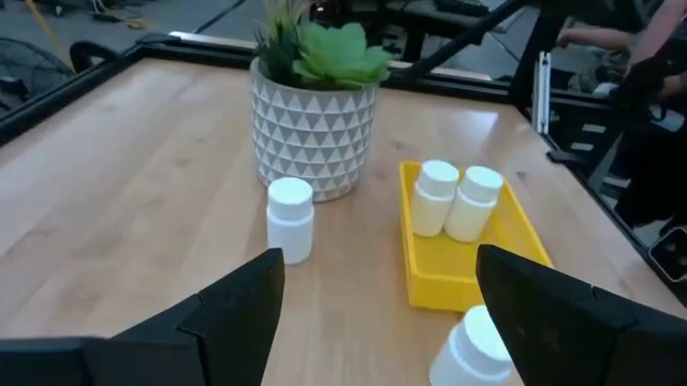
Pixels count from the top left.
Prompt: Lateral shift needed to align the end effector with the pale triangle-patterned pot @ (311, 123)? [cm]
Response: 4.3 cm left

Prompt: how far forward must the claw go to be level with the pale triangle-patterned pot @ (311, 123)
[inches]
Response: 9.0 in

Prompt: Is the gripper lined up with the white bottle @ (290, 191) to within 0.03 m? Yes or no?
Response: no

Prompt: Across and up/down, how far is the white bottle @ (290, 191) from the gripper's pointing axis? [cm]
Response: 5.6 cm left; 3.7 cm down

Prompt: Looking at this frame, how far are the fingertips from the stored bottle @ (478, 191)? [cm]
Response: 23.9 cm

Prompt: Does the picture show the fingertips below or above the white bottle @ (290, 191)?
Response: below

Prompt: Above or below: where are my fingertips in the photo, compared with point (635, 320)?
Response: above

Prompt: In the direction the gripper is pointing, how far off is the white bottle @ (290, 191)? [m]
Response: 0.171 m

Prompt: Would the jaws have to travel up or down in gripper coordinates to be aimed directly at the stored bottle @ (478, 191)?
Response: down

